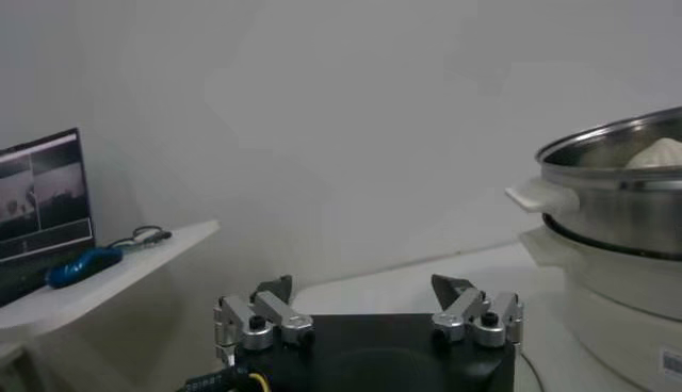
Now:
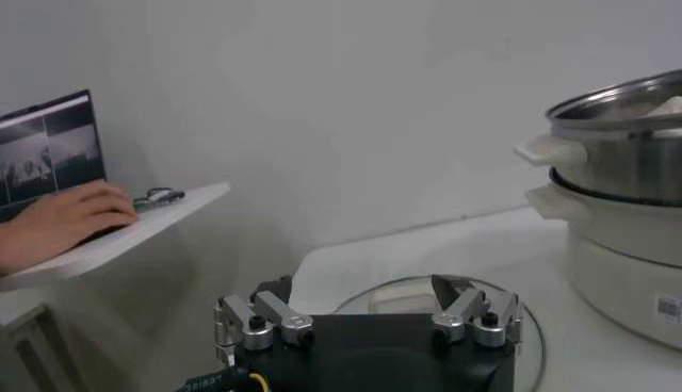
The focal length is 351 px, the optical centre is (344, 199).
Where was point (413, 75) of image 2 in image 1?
[403, 111]
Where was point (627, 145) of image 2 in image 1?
[620, 195]
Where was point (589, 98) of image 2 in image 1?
[578, 138]
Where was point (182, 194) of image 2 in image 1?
[169, 235]
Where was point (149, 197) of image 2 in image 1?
[135, 237]
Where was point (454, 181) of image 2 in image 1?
[447, 216]
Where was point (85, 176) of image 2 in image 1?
[70, 215]
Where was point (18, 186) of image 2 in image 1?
[0, 226]
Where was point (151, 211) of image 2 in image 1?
[137, 253]
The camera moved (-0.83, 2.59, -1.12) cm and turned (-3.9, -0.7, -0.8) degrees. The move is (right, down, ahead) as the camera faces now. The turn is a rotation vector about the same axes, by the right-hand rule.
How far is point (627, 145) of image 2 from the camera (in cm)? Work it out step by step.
Match in image 1: (620, 195)
Lens distortion: small
Without the rotation = (620, 195) rotated by (3.9, 0.7, 0.8) degrees = (628, 175)
Shift in y = 175 - 145 = 30 px
Pixels from centre = 175 - 199 = -24 px
Depth = (focal length * move down - pixels from centre * move ahead) / shift = (351 * 2.59 - (-24) * (-1.12)) / 30 = (909.09 - 26.88) / 30 = 882.21 / 30 = 29.4 cm
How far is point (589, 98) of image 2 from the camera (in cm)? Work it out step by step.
Match in image 1: (578, 138)
Lens distortion: small
Without the rotation = (578, 138) rotated by (3.9, 0.7, 0.8) degrees = (589, 116)
Shift in y = 116 - 98 = 18 px
Pixels from centre = 116 - 199 = -83 px
Depth = (focal length * move down - pixels from centre * move ahead) / shift = (351 * 2.59 - (-83) * (-1.12)) / 18 = (909.09 - 92.96) / 18 = 816.13 / 18 = 45.3 cm
